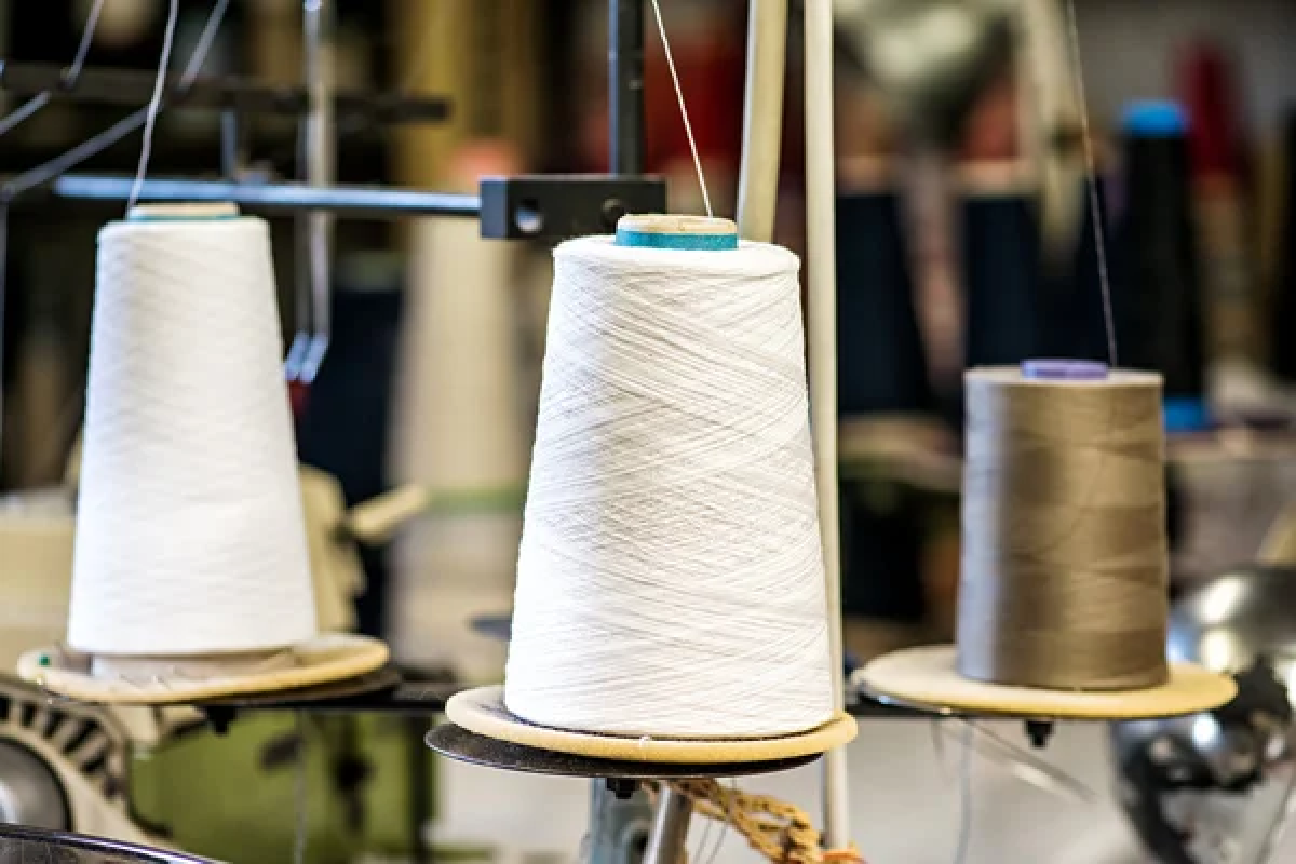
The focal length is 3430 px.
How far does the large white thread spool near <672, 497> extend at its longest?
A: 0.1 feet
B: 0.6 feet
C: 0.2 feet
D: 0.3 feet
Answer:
B: 0.6 feet
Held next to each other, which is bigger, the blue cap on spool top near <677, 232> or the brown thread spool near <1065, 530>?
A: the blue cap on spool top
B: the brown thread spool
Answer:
B: the brown thread spool
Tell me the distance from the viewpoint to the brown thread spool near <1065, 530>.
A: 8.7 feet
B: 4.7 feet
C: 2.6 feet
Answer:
B: 4.7 feet
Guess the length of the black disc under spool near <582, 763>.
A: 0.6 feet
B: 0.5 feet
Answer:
B: 0.5 feet
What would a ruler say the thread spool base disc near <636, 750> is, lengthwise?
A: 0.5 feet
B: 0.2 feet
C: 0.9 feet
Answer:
A: 0.5 feet
